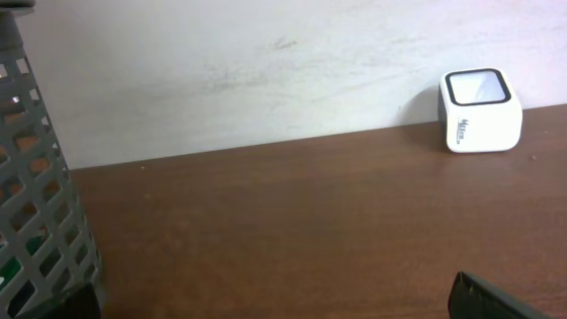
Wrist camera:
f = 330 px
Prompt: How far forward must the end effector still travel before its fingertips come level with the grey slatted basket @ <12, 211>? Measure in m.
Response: 0.119

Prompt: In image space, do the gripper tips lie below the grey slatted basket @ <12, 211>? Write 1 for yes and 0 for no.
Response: 1

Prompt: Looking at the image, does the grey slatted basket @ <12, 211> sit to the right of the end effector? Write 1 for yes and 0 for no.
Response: 0

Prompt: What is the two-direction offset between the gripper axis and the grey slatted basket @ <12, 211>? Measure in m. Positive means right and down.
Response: [-0.172, 0.043]

